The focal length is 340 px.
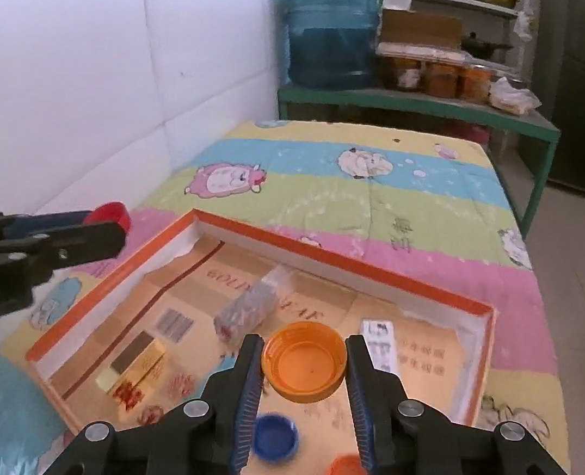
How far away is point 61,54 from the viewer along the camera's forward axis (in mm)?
266

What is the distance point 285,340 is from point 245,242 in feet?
0.70

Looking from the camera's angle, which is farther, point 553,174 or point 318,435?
point 553,174

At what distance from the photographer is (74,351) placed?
0.766ft

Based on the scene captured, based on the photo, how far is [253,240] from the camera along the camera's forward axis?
1.037 feet

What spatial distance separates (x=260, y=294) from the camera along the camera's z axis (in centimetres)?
25.3

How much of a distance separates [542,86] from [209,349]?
205.9 centimetres

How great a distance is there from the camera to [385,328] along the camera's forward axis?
0.758 ft

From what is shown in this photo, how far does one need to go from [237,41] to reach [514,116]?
0.73 metres

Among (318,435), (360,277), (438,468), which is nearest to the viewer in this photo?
(438,468)

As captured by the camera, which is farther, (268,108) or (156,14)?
(268,108)

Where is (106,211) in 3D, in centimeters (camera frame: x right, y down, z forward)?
(-10.6, -1.6, 17.0)

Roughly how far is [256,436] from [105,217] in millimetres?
154

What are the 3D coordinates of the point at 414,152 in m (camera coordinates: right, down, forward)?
(0.202, -0.143, 0.521)

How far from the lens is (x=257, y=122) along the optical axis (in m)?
0.68

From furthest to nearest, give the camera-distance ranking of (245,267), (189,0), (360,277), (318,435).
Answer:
1. (189,0)
2. (245,267)
3. (360,277)
4. (318,435)

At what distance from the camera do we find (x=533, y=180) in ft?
5.09

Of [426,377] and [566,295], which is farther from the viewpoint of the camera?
[566,295]

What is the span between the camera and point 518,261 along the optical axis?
30.1 cm

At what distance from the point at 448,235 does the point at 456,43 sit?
79.2 cm

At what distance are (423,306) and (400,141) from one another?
0.40 metres

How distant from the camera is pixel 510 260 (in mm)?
301

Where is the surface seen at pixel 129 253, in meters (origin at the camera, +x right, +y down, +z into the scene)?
(-0.179, 0.015, 0.339)
